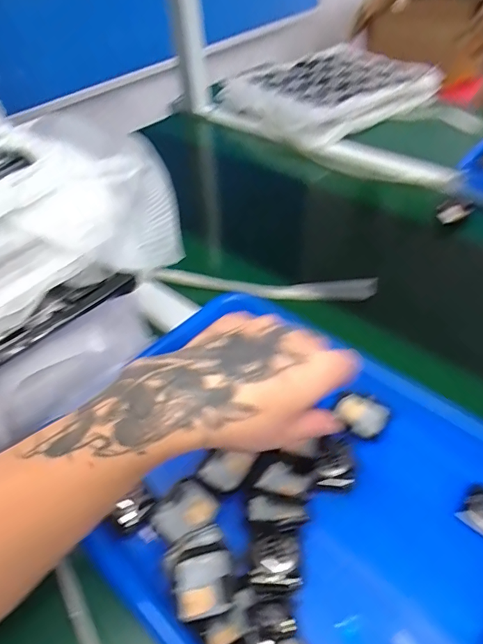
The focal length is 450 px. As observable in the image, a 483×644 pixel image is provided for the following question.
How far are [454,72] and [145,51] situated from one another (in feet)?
3.513

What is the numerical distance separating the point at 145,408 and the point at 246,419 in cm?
5.1

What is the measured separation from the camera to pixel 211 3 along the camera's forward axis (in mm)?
1265

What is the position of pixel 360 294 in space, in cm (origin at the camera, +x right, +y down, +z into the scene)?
(12.7, -2.9, 48.3)

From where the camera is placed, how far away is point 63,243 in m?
0.303

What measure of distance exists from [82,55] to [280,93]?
69.2cm

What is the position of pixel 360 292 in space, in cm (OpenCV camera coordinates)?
(12.7, -3.2, 48.3)

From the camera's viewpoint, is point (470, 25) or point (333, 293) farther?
point (470, 25)

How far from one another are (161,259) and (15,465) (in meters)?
0.155

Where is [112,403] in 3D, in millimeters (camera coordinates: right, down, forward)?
(-64, 40, 226)

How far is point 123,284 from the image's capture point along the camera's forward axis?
342 millimetres

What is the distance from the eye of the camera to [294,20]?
1618 millimetres

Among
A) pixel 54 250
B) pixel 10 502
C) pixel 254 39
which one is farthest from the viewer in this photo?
pixel 254 39

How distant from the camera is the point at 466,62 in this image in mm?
1586

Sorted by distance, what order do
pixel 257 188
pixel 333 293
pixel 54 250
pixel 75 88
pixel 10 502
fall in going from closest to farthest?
1. pixel 10 502
2. pixel 54 250
3. pixel 333 293
4. pixel 257 188
5. pixel 75 88

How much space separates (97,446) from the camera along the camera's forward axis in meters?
0.220

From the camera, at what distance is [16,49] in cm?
101.2

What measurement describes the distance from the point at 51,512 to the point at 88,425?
0.047 m

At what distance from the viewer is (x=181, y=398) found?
8.65 inches

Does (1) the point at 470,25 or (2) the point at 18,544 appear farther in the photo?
(1) the point at 470,25

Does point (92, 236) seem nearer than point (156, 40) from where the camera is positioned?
Yes

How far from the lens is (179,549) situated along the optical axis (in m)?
0.300

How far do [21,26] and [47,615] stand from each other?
1.089 meters
